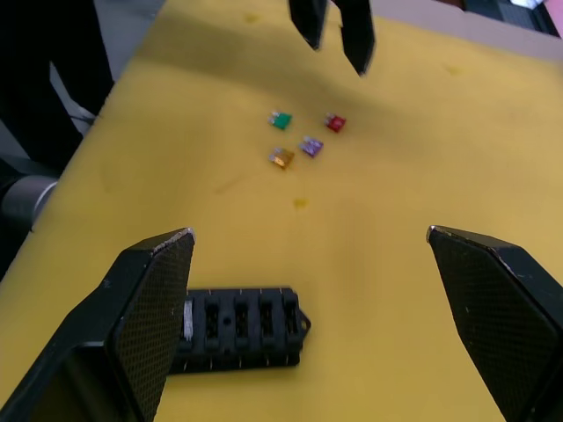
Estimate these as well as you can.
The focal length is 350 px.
The range from the camera to the fuse box @ [238, 331] is 199 mm.
Of the two, the spot at pixel [476, 336] and the spot at pixel [69, 183], the farther is the spot at pixel [69, 183].
Out of the spot at pixel [122, 266] and the spot at pixel [280, 135], closest to the camera is the spot at pixel [122, 266].
